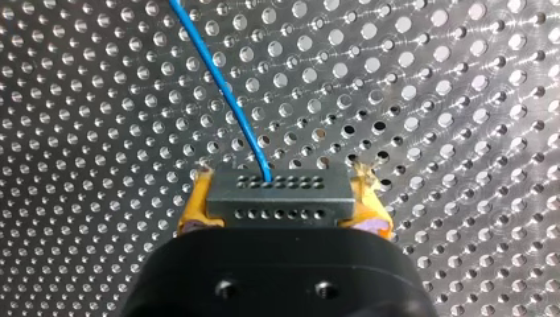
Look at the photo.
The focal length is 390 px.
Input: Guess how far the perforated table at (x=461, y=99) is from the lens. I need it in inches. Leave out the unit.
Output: 9.6
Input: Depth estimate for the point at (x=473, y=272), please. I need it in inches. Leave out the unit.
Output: 10.8
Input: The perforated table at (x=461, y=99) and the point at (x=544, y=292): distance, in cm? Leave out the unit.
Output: 14.5
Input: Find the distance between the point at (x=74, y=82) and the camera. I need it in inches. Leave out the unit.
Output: 12.1
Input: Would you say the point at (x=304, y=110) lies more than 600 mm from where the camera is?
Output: no
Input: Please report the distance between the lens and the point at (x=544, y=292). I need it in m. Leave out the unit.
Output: 0.266
